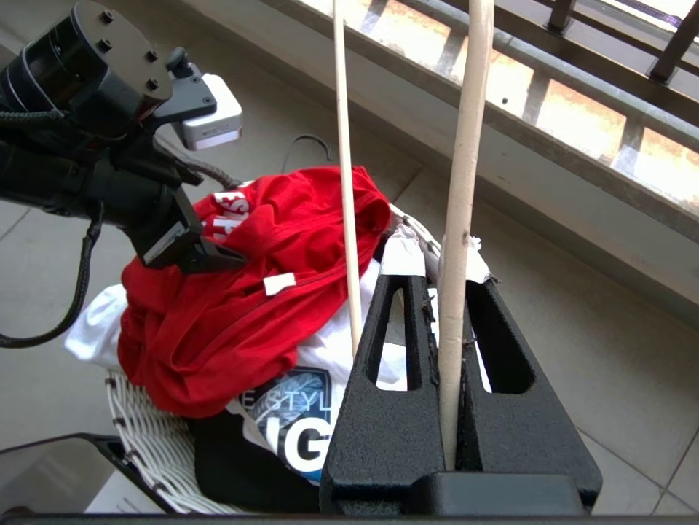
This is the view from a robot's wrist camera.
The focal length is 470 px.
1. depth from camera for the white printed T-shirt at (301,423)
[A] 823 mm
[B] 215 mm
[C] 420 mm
[C]
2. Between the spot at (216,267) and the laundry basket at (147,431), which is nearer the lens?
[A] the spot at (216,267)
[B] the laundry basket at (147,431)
[A]
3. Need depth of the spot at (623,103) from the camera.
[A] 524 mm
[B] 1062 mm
[A]
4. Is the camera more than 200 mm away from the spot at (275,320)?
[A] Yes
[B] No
[A]
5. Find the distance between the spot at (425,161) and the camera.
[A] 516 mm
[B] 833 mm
[B]
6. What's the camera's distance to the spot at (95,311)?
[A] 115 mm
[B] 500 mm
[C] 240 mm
[B]
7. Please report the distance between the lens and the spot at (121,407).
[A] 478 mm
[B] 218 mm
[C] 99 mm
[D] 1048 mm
[A]
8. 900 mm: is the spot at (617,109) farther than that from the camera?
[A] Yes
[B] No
[B]
